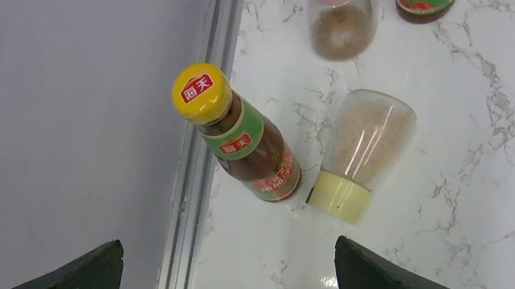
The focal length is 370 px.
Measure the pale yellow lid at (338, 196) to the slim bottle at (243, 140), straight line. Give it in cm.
11.2
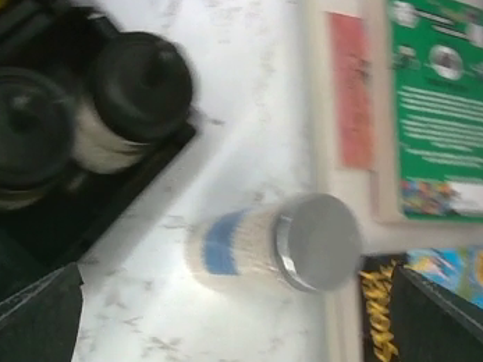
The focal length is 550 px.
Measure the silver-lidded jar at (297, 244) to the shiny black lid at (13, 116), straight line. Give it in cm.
16.2
